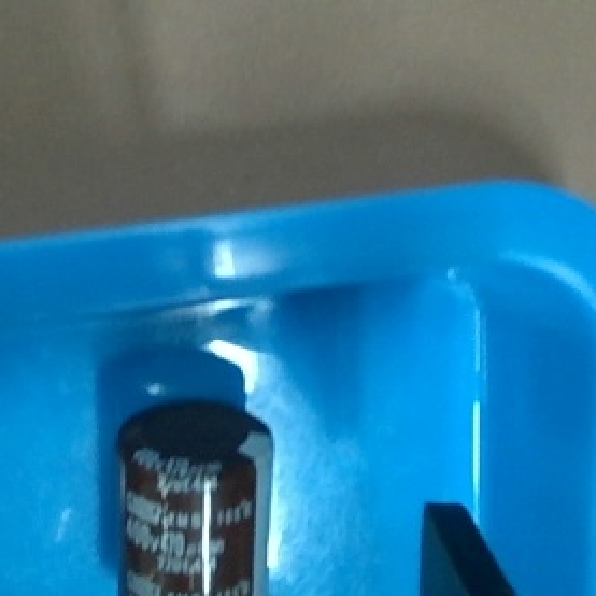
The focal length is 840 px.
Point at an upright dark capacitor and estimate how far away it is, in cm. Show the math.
Pixel: (196, 538)
Opposite edges: (122, 544), (268, 546)
Size in the image = √((268 - 122)² + (546 - 544)²) = 146 px
Real size ≈ 2.7 cm
Distance from the camera = focal length × real size / size in the image = 840 × 2.7 / 146 = 15.5 cm
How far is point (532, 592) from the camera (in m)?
0.18
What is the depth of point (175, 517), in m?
0.14
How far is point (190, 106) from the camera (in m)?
0.16
